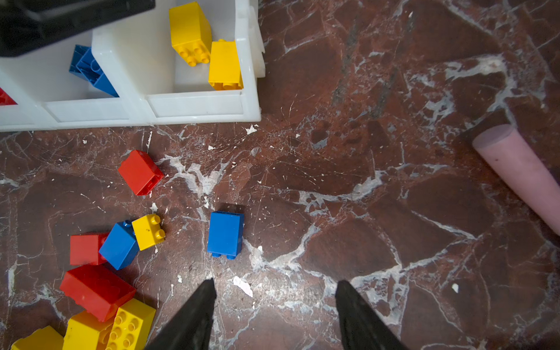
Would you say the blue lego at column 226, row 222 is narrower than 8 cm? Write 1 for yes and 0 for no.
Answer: 1
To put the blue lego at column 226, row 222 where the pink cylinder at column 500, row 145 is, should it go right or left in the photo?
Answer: right
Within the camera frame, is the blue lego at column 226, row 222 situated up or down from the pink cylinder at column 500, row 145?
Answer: down
